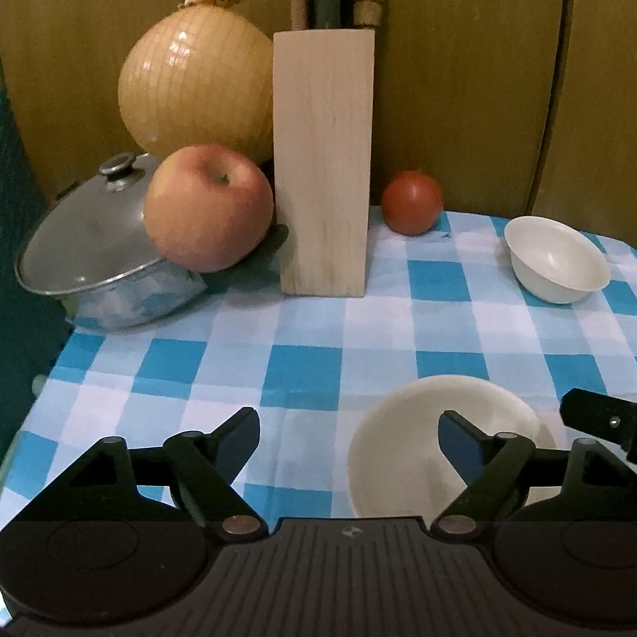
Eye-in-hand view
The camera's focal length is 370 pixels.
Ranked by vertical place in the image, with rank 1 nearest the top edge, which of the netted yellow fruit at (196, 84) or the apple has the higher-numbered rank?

the apple

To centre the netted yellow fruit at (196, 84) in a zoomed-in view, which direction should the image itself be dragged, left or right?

right

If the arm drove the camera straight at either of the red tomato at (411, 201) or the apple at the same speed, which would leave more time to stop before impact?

the red tomato

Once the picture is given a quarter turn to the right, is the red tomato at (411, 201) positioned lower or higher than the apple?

lower

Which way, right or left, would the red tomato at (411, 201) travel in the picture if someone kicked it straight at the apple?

left

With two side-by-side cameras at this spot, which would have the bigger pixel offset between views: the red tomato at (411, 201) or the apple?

the apple

